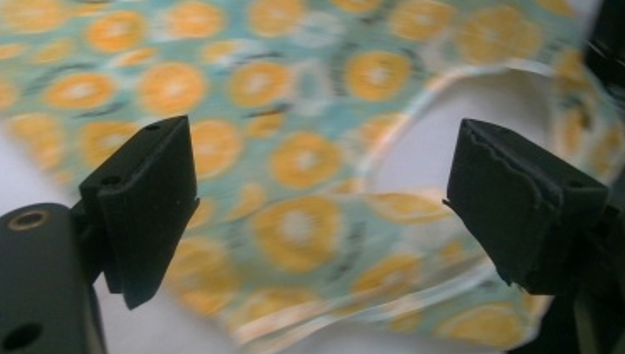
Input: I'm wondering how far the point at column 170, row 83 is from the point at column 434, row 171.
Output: About 7.7 inches.
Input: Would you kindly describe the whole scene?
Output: A gripper with two dark, blocky fingers is open over a pale surface. Below it lies a soft-looking teal item with a print of orange citrus slices and pale edging, with an opening showing the surface towards the right. The image is somewhat blurry.
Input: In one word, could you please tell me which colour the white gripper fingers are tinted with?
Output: Black
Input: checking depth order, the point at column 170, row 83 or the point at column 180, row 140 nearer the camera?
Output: The point at column 180, row 140.
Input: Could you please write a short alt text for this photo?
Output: Two black gripper fingers are poised above a teal item printed with orange citrus slices.
